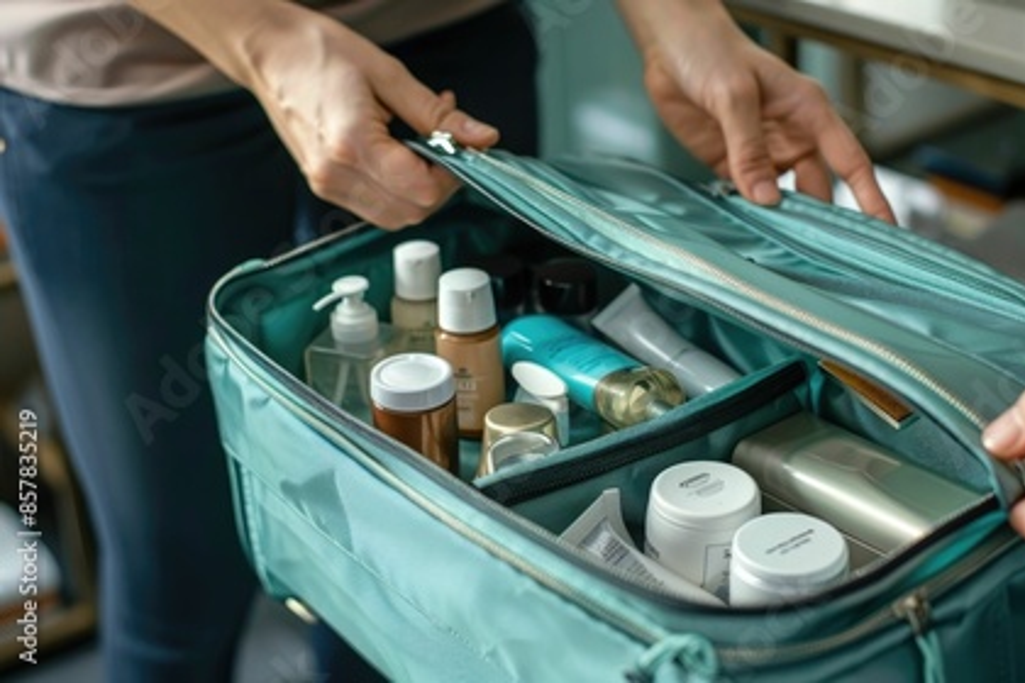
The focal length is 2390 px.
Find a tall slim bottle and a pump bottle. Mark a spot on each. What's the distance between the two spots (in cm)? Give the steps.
Tall slim bottle: at (591, 369), depth ≈ 139.7 cm
Pump bottle: at (347, 347), depth ≈ 143.8 cm
Gap in the image plane ≈ 14.8 cm
Depth gap = 143.8 - 139.7 = 4.1 cm
Straight-line distance = √(gap in the image plane² + depth gap²) = √(14.8² + 4.1²) = 15.4 cm
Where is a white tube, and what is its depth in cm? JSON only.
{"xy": [625, 552], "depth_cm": 125.6}
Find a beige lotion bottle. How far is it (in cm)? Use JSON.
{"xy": [469, 345], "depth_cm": 139.5}
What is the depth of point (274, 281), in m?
1.462
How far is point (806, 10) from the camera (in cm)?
160.4
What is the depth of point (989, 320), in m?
1.278
